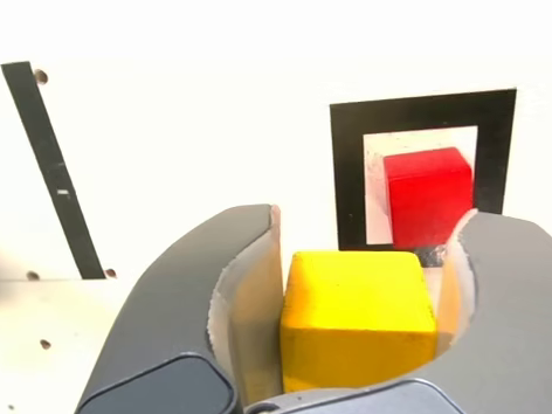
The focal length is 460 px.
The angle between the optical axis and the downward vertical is 25°.
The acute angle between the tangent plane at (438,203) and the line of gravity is 88°.
